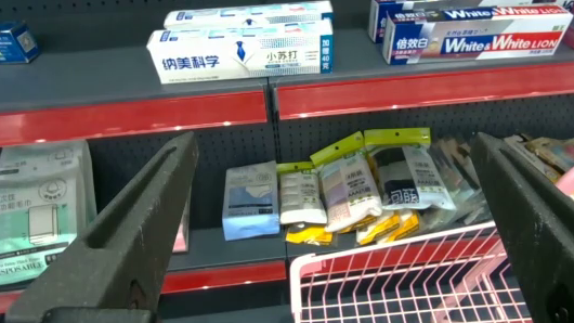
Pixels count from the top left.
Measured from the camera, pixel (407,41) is 43.4 centimeters away.
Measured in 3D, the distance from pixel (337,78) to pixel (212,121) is 16.0 centimeters.
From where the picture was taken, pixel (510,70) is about 45.2 centimeters away.
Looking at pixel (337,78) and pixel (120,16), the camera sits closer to pixel (337,78).
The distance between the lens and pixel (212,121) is 44.0 centimeters.
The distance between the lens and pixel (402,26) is 41.9 centimeters.
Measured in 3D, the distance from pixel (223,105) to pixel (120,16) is 34.6 centimeters.
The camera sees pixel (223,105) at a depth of 43.5 centimeters.
